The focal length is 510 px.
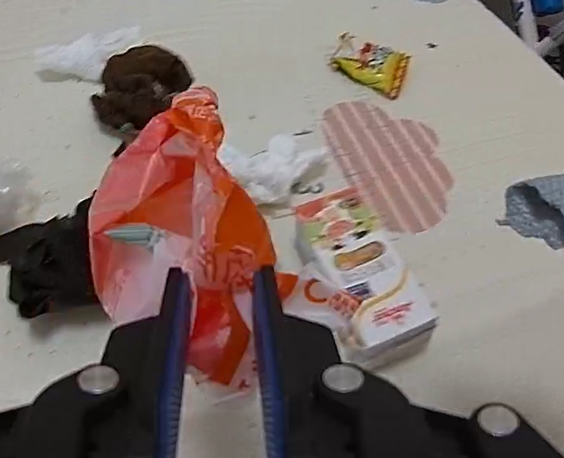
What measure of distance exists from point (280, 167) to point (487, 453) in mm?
343

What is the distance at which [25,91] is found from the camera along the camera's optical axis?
45.7 cm

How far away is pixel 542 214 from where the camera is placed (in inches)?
6.28

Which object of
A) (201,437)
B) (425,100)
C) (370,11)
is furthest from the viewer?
(370,11)

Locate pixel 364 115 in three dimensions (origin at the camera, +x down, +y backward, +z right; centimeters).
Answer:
(-10.7, -47.6, 8.1)

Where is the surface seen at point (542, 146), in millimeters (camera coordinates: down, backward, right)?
(-74, -460, 266)

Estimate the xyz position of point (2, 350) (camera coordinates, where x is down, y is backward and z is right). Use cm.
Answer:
(8.9, -30.1, -18.6)

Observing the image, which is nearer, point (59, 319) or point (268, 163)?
point (59, 319)

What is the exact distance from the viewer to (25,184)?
0.354 m

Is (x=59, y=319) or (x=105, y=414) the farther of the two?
(x=59, y=319)

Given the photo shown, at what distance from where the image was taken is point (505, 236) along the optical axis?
15.47 inches

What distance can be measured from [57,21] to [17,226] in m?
0.316

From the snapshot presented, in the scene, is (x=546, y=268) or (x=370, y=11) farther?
(x=370, y=11)

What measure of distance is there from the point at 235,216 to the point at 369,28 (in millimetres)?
523

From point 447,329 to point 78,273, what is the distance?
0.248 metres

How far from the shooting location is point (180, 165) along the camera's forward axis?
0.131m

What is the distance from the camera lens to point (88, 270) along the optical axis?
0.945 feet

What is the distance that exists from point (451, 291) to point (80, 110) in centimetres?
36.8

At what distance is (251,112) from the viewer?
1.532ft

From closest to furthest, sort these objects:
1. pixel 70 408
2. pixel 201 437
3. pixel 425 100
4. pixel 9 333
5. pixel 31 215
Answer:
pixel 70 408 → pixel 201 437 → pixel 9 333 → pixel 31 215 → pixel 425 100

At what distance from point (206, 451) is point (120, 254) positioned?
193 mm

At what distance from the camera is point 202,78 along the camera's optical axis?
49.1 cm

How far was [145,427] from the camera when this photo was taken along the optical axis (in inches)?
2.81
